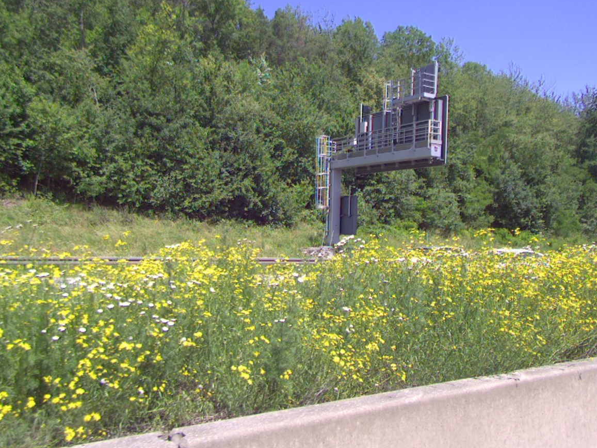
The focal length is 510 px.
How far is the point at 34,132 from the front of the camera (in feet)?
94.5

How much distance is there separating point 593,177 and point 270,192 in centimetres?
5488

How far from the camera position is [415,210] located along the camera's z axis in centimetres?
4629

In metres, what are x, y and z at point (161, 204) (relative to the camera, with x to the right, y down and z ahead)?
(-9.44, -1.27, 34.21)

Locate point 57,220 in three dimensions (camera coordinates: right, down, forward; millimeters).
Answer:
(-12624, -178, 25693)

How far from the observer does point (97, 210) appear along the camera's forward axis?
28.6m

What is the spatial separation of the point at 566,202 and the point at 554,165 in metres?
4.59

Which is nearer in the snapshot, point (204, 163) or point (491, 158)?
point (204, 163)

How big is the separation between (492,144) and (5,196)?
153 feet

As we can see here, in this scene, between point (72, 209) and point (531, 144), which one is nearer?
point (72, 209)

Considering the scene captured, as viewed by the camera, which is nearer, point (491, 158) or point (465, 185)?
point (465, 185)

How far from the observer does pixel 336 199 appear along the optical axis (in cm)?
3293

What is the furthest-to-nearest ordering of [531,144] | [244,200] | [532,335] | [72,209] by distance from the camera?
1. [531,144]
2. [244,200]
3. [72,209]
4. [532,335]

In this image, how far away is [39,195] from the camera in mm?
29828

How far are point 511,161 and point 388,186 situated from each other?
67.9ft

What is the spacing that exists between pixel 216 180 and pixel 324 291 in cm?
3034

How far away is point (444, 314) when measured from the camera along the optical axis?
3.20 m

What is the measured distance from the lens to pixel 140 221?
97.2ft

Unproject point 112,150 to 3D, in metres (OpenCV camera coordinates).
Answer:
(-11.50, -4.33, 30.85)

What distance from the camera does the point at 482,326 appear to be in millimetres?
3025

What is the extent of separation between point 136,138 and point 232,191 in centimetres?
721

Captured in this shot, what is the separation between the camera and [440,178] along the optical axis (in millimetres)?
49714

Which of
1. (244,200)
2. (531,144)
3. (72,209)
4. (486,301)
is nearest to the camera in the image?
(486,301)
